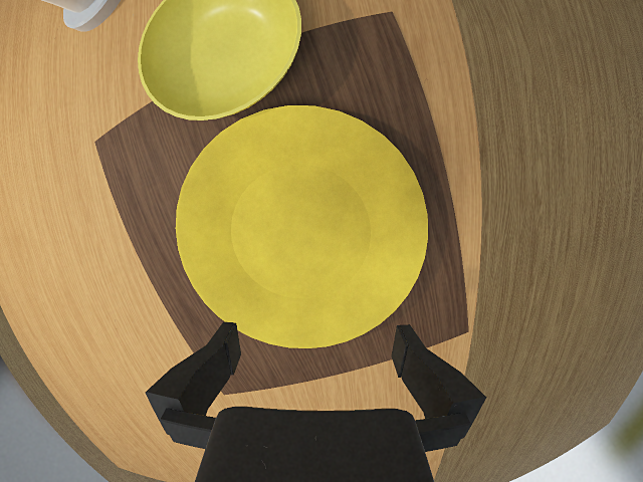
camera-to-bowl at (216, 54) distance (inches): 7.8
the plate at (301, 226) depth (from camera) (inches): 9.8
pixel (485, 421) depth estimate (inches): 67.5
